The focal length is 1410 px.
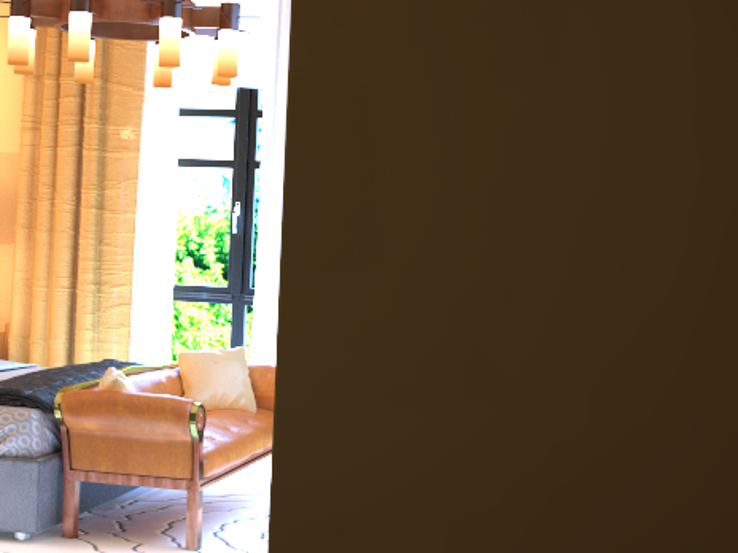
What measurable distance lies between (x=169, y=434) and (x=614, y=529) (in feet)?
10.2

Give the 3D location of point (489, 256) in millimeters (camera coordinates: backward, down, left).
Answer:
(-2872, -41, -243)

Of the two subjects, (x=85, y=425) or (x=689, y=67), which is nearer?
(x=689, y=67)

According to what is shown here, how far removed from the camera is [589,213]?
2828mm

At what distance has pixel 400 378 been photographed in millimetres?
2918

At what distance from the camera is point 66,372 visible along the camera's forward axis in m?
6.39

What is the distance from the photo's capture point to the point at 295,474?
9.74ft

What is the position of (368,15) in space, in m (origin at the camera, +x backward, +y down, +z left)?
(-2.92, -0.55, 0.00)

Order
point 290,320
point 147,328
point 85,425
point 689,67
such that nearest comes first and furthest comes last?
point 689,67 < point 290,320 < point 85,425 < point 147,328

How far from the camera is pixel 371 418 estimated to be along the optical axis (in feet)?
9.62

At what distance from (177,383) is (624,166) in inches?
171

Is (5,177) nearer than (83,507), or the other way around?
(83,507)

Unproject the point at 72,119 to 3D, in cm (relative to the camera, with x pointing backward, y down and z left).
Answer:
(-797, -89, 169)

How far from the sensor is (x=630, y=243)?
9.23 ft

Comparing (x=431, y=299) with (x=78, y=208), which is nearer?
(x=431, y=299)

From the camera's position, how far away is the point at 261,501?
22.1ft

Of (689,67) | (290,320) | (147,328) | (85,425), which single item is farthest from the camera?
(147,328)

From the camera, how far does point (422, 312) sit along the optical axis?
9.53 ft

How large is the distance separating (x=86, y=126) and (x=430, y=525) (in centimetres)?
551

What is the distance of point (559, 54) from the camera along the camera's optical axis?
9.30ft

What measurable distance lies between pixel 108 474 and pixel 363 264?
3101 mm

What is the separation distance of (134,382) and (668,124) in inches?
159

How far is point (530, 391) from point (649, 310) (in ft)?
0.94
